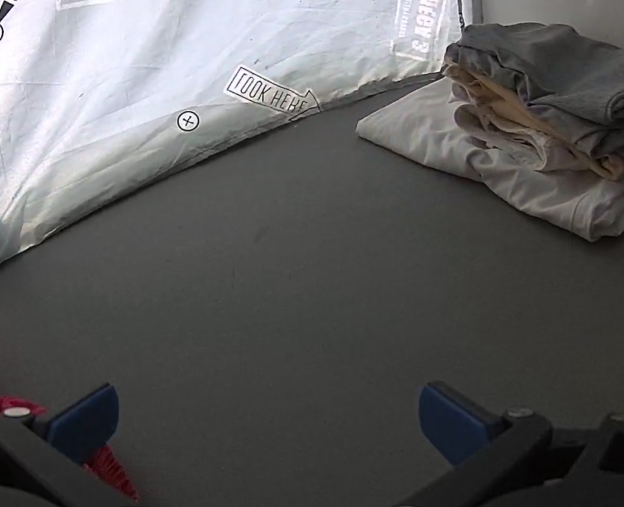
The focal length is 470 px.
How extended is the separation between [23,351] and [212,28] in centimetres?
45.0

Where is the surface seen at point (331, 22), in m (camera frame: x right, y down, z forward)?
(0.033, -0.339, 0.631)

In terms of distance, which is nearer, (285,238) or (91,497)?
(91,497)

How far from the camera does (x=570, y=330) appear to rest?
13.26 inches

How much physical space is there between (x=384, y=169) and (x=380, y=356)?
0.851ft

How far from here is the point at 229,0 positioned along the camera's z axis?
535 mm

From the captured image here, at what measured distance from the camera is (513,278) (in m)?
0.388

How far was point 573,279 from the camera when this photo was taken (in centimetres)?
37.5

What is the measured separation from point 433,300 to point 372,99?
407mm

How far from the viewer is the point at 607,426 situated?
0.250 ft

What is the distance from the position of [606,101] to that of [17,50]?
2.014 feet

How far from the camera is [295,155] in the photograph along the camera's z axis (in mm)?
593

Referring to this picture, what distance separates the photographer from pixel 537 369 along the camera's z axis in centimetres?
31.7

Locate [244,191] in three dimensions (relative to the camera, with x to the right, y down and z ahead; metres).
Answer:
(-0.079, -0.073, 0.548)

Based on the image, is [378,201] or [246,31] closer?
[378,201]

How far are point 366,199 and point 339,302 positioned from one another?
146 mm

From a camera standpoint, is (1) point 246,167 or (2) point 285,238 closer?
(2) point 285,238

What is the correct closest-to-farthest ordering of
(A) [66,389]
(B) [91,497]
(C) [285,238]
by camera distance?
(B) [91,497]
(A) [66,389]
(C) [285,238]

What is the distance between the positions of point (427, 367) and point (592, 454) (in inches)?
10.88

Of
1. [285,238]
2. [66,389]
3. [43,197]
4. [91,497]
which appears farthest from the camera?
[43,197]

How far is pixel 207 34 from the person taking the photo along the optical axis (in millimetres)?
550

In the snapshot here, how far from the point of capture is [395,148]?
55.8cm

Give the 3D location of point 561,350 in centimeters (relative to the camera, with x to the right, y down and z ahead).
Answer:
(19.6, 7.3, 32.5)
